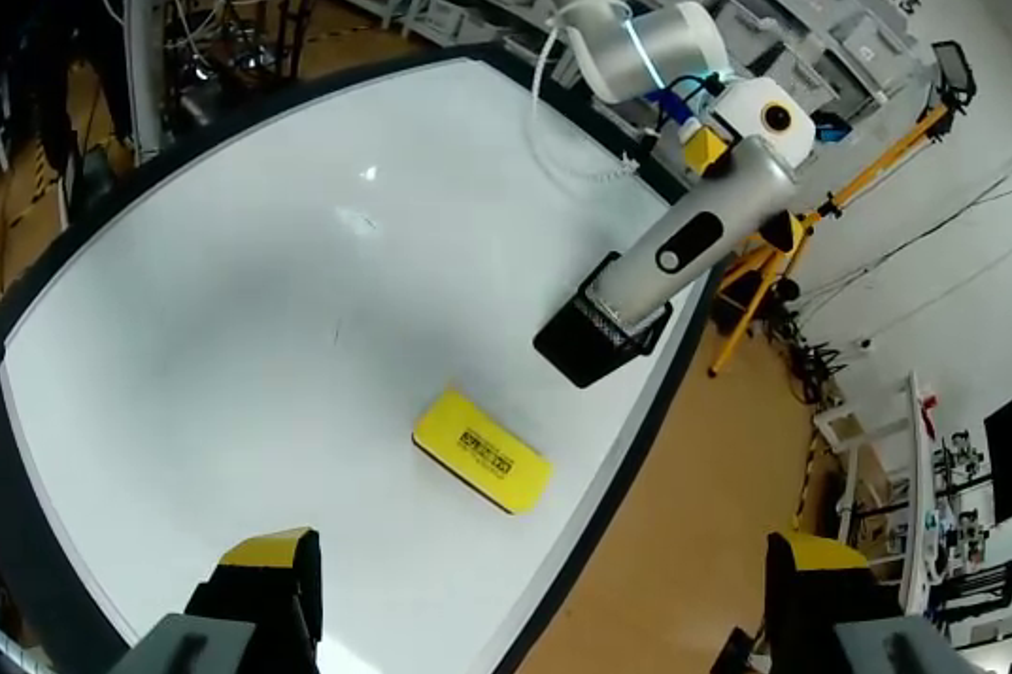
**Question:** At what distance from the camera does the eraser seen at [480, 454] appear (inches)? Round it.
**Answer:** About 12in.

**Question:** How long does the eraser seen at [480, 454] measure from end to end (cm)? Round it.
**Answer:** About 11cm.

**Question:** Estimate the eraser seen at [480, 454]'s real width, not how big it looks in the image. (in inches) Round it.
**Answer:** About 2in.

